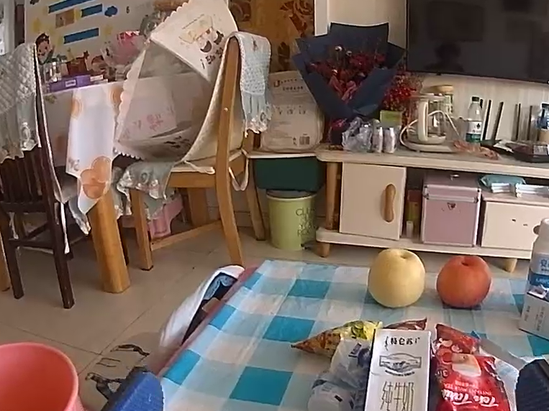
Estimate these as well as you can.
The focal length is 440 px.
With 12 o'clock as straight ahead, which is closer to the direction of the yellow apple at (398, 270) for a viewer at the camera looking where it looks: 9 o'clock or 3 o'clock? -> 3 o'clock
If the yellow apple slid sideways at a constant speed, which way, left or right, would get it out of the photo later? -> left
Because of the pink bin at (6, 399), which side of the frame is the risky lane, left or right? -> left
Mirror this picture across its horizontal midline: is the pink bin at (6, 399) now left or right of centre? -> left
